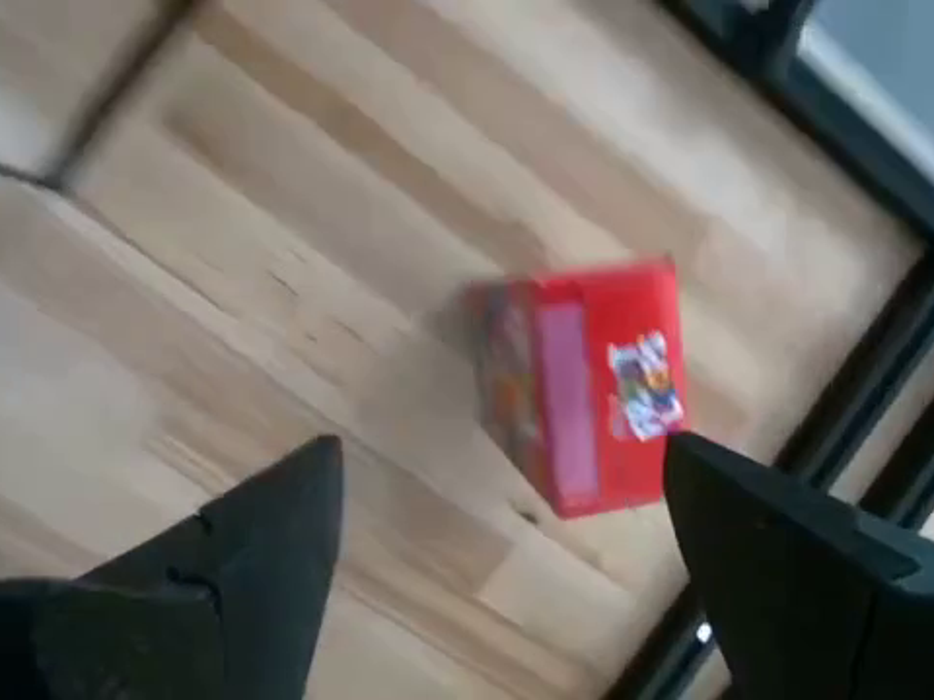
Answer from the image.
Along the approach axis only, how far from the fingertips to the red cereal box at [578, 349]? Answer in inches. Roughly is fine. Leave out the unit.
3
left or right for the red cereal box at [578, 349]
right
